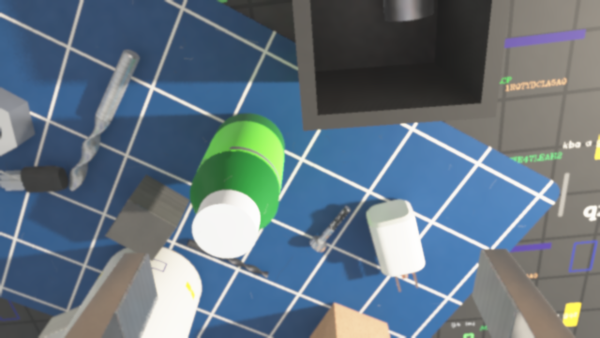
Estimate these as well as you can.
Compared with the jaws, is the drill bit near (105, 114) on the left or the right?
=> Left
sideways offset the drill bit near (232, 260) vs gripper
Answer in mm.
=> Left: 57mm
Give the lateral move that would center the gripper on the bolt. Answer in mm.
=> Right: 9mm
Is the gripper pointing at the bottle tightly enough, meaning within 32mm? Reply YES or NO.
=> NO
How far does the charger near (396, 238) sit to either side of the jaws? Answer in mm.
=> Right: 58mm
Tell me which is closer to the gripper: the block near (148, 218) or the plug near (36, 179).
=> The block
Operator question: how far should I jog the arm left/right and up/down to center on the spot at pixel (559, 78)? Answer in mm.
=> Right: 153mm, up: 2mm
What's the left-right separation from the fingertips to the spot at pixel (22, 37)? Answer in mm.
=> Left: 172mm
